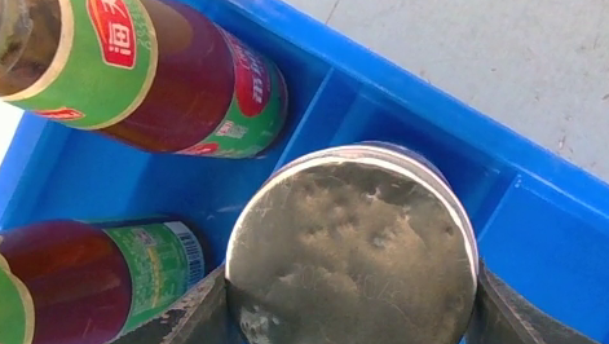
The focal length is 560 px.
1. Which has more distance from the camera: point column 60, row 36 or point column 464, row 64?
point column 464, row 64
2. Depth to point column 95, row 260, please.
20.1 centimetres
3. Of point column 396, row 251 and point column 177, row 158, which one is farther from the camera?
point column 177, row 158
4. Between point column 124, row 180 and point column 464, row 331, which is further from where the shot was taken?
point column 124, row 180
5. need distance point column 95, row 260 to point column 464, row 331
13.6 centimetres
